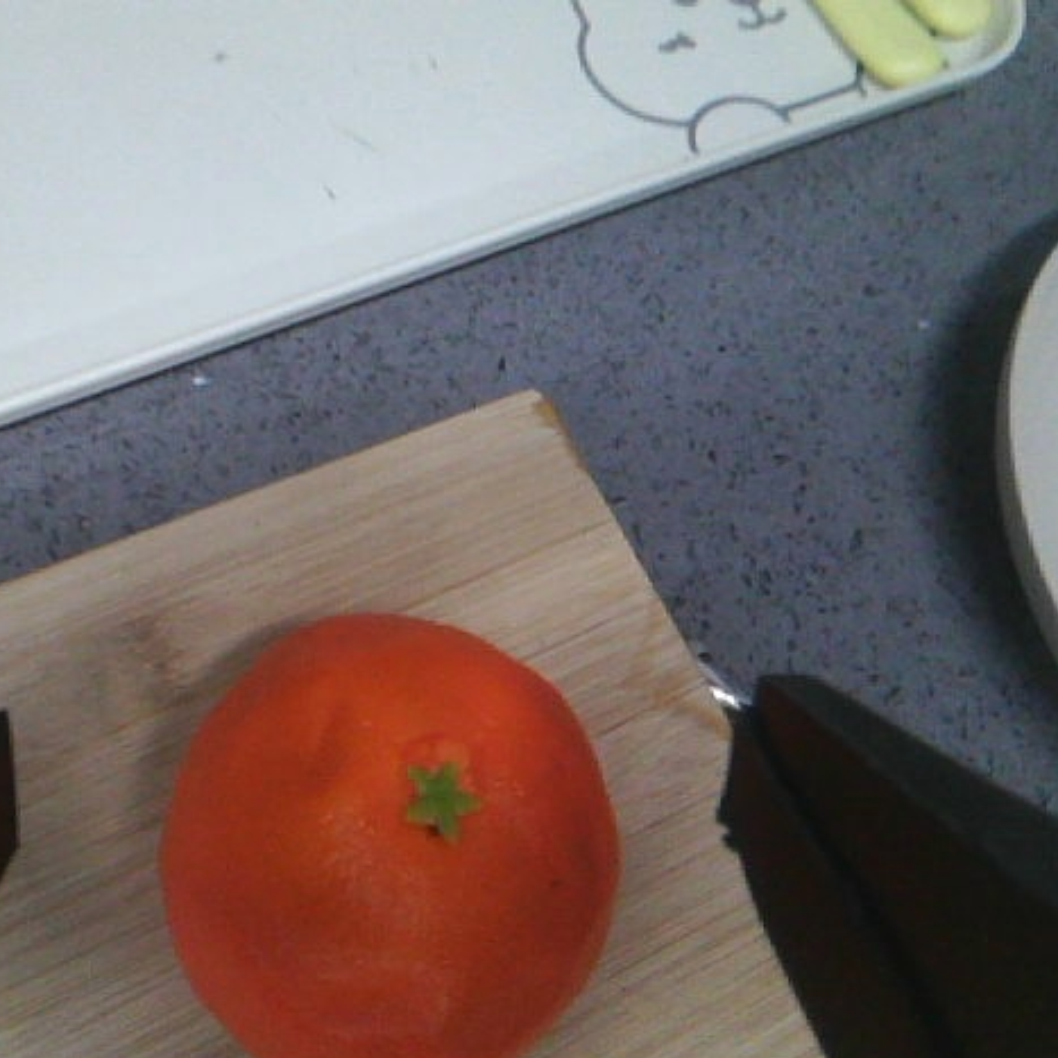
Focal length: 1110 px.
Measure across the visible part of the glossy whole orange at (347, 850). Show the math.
True size ≈ 6.7 cm
Opposite edges: (161, 850), (617, 850)
Size in pixels = 617 - 161 = 456 px
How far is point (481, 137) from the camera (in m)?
0.283
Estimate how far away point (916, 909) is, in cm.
7.9
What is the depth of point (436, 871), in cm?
14.8
